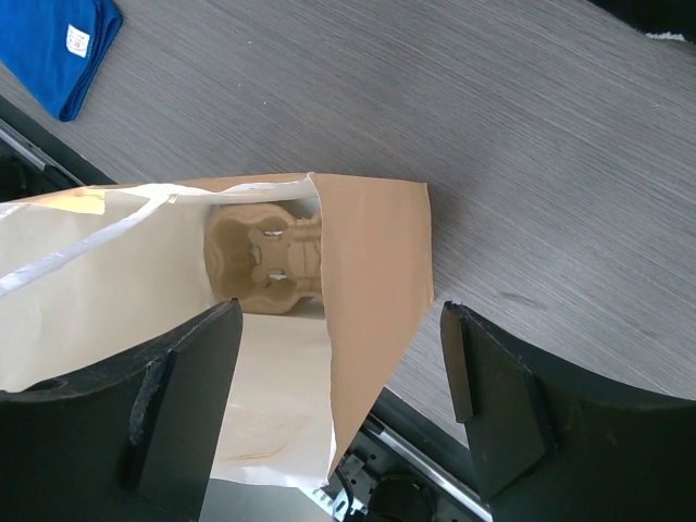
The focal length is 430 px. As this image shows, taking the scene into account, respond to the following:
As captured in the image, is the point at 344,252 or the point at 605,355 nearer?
the point at 344,252

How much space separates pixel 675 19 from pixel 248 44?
1.167ft

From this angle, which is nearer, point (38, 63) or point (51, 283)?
point (51, 283)

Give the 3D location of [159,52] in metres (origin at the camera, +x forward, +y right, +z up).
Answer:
(0.456, -0.206, 0.225)

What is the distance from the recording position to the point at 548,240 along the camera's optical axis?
14.23 inches

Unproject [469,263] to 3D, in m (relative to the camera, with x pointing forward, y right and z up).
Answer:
(0.386, 0.108, -0.003)

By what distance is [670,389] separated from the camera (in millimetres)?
349

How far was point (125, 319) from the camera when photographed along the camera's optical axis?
321 mm

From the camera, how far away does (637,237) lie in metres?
0.340

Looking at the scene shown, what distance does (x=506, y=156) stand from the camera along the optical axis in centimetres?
36.2

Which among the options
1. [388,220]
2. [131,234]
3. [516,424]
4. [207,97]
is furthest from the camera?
[207,97]

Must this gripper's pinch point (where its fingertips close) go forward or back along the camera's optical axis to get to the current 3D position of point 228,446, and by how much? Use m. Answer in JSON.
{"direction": "forward", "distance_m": 0.039}

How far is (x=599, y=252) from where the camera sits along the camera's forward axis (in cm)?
35.0

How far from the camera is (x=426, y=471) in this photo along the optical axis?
16.90 inches

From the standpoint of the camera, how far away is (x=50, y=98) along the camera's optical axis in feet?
1.606

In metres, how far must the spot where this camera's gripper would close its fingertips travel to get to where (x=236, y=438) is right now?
0.092

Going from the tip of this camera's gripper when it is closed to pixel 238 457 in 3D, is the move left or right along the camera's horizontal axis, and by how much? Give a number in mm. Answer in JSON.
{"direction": "left", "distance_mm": 44}

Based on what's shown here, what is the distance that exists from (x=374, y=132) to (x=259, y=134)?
0.399 feet

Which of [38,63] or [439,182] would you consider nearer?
[439,182]

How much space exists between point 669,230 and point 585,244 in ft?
0.196

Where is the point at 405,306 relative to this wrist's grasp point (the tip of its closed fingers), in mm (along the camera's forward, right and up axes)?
(129, 39, -12)

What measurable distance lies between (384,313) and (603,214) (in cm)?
23.2

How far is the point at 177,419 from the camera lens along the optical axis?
0.095 meters

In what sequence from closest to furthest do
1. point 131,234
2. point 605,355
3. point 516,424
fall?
point 516,424 < point 131,234 < point 605,355

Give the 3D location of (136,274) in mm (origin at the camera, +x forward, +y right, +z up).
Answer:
(332, -167, -11)

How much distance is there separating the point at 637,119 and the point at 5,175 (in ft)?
2.193

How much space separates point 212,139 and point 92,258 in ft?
0.674
